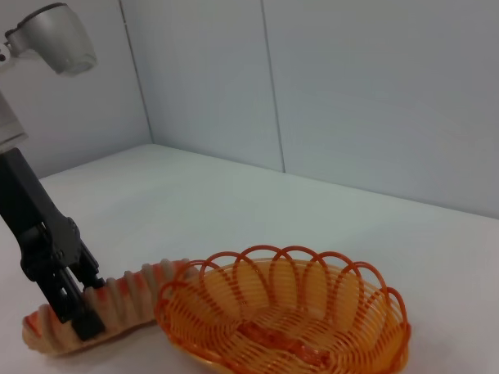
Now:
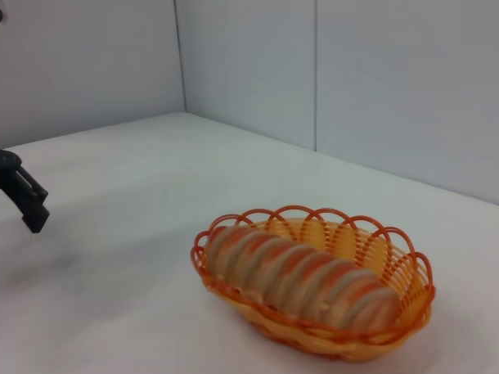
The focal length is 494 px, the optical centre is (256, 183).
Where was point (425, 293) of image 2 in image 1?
[401, 331]
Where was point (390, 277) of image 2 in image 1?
[364, 315]
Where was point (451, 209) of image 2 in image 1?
[423, 223]
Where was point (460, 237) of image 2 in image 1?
[435, 254]
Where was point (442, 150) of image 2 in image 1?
[408, 162]
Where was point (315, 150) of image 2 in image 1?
[283, 172]
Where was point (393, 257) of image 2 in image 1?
[366, 293]
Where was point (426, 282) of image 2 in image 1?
[401, 319]
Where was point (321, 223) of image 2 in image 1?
[289, 262]
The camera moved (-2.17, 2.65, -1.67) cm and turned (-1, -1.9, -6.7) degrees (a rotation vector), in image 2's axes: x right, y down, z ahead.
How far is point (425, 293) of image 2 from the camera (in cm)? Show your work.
In image 1: (401, 331)
Lens distortion: small
Without the rotation = (401, 331) rotated by (1, 1.9, 6.7) degrees = (400, 340)
Disparity in y = 340 − 293 = 47 px
Pixels from centre = 340 − 183 = 157 px
Depth = (focal length × move down − pixels from centre × move ahead) / disparity = (494 × 2.65 − 157 × (-1.67)) / 47 = (1309.1 − (-262.19)) / 47 = 1571.29 / 47 = 33.4 cm
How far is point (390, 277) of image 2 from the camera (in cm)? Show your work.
In image 1: (364, 315)
Lens distortion: small
Without the rotation = (364, 315) rotated by (1, 1.9, 6.7) degrees = (365, 319)
Disparity in y = 319 − 277 = 42 px
Pixels from centre = 319 − 183 = 136 px
Depth = (focal length × move down − pixels from centre × move ahead) / disparity = (494 × 2.65 − 136 × (-1.67)) / 42 = (1309.1 − (-227.12)) / 42 = 1536.22 / 42 = 36.6 cm
